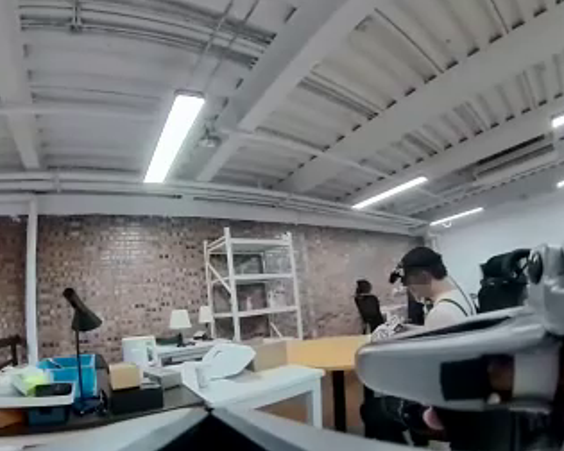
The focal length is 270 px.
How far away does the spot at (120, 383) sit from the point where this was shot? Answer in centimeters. 73.9 cm.
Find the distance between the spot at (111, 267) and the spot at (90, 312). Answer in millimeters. 2075 mm.
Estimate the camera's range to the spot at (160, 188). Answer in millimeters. 2957 mm.
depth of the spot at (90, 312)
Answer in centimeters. 86.0 cm.
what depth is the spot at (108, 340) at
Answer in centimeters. 231.1 cm.
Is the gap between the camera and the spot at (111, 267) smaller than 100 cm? Nope.
